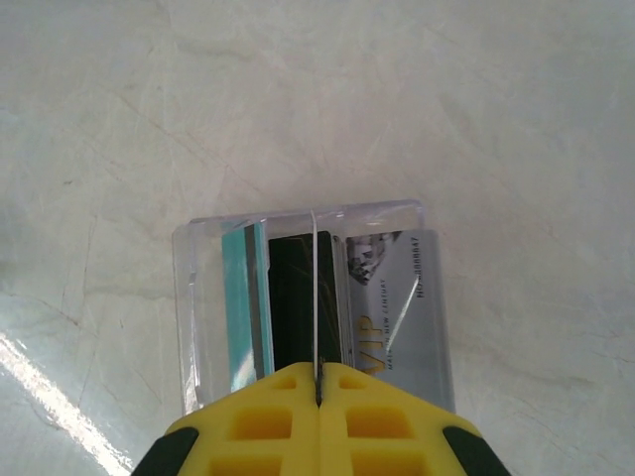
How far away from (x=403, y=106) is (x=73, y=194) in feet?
0.64

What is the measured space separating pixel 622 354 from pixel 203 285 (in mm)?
253

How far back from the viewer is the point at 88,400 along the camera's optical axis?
8.00 inches

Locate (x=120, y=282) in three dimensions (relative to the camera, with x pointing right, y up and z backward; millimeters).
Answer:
(-104, -23, -209)

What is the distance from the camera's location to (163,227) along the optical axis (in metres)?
0.21

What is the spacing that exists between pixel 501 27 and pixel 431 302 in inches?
7.67

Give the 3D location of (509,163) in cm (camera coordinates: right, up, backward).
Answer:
(12.0, 4.7, -23.7)

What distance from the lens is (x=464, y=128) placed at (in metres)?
0.24

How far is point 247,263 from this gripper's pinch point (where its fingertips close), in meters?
0.09

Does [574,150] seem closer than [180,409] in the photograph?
No

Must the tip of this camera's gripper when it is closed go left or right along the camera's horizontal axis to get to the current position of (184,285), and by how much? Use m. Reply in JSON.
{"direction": "left", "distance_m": 0.072}

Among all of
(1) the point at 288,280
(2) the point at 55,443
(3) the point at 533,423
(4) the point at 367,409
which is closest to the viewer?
(4) the point at 367,409

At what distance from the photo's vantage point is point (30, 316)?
0.668 feet

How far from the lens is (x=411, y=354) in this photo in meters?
0.16

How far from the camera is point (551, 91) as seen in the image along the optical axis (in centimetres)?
24.4

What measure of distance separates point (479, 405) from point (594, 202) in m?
0.14

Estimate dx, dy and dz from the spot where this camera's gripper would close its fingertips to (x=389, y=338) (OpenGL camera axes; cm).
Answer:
(3.1, -0.7, -7.0)

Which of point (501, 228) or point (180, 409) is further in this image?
point (501, 228)

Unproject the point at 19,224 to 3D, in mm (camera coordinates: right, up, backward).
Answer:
(-157, 8, -207)

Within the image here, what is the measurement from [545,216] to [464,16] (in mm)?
134

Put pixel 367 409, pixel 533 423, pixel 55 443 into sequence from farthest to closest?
pixel 533 423, pixel 55 443, pixel 367 409

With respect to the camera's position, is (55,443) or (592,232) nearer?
(55,443)

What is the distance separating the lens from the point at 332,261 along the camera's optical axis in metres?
0.16

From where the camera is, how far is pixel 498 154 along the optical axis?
237mm

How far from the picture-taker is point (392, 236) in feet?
0.53

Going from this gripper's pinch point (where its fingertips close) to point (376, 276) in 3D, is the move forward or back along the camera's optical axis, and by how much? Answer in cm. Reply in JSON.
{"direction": "forward", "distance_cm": 7.2}

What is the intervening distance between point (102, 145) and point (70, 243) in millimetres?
56
